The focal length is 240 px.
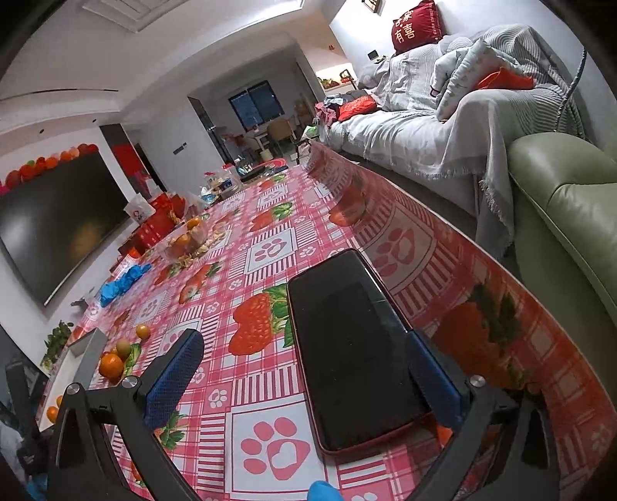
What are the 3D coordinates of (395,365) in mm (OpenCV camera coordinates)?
(52, 57, 117)

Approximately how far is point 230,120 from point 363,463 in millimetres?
5601

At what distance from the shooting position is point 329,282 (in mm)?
196

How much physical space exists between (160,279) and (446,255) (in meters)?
0.506

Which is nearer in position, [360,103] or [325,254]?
[325,254]

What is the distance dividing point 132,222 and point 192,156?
2.213 metres

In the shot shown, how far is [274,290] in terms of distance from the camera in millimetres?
243

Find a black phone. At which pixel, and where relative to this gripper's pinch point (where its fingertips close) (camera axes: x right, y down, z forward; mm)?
(355, 347), offset (32, 16, 10)

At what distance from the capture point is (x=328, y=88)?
12.117 feet

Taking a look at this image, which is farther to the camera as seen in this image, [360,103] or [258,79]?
[258,79]

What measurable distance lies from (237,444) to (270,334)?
0.099 m

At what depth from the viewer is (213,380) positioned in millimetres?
179

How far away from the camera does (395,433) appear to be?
95mm

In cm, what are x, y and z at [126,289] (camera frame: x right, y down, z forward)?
(-49.3, 7.3, 53.0)

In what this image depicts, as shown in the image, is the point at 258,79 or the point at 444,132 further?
the point at 258,79

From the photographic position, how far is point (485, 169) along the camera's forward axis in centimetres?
51.7

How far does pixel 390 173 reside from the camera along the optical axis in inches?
50.67

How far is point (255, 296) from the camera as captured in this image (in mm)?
248
